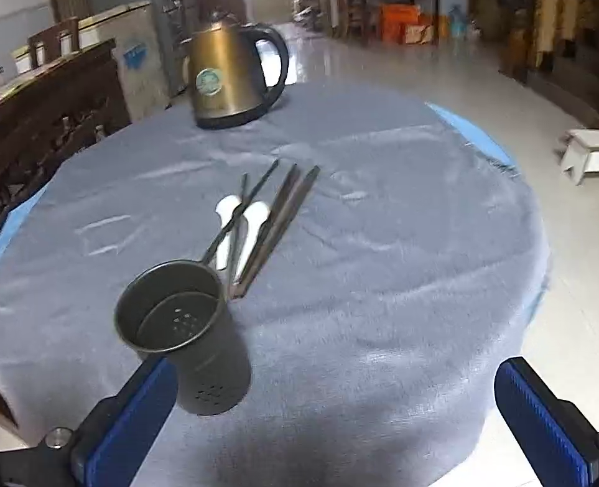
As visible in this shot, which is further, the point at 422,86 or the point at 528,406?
the point at 422,86

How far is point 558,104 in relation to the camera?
219.0 centimetres

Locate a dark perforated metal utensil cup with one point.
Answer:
(184, 336)

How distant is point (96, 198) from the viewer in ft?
1.87

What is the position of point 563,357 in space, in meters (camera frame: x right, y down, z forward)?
(0.729, 0.322, 0.845)

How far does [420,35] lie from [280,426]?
14.675ft

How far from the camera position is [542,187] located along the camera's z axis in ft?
4.78

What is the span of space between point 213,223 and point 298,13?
4.93m

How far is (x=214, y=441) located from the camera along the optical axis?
0.865 feet

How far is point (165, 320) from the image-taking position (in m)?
0.27

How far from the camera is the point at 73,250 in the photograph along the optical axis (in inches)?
18.54

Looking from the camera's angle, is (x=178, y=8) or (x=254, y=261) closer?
(x=254, y=261)

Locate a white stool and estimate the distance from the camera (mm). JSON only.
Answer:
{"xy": [591, 152], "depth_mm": 1328}

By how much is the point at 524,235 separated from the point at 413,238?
0.14 meters

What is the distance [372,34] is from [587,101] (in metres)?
2.77

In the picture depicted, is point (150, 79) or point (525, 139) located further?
point (150, 79)

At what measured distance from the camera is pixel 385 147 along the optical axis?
0.57 metres

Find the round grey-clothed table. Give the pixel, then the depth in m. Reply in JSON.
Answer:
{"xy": [389, 255], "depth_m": 0.397}

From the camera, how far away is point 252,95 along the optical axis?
0.69m

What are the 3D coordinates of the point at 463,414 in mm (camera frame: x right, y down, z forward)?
(128, 137, 263)
